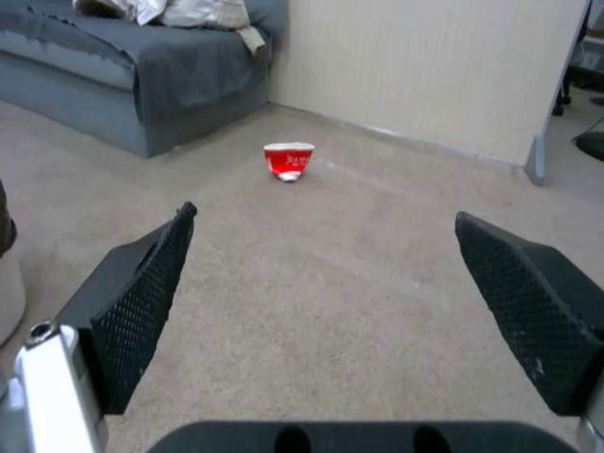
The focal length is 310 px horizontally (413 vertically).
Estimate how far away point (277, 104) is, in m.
1.578
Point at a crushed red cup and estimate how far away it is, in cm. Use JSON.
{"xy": [288, 159], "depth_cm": 95.4}
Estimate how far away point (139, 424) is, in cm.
40.2
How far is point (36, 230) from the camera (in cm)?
70.3
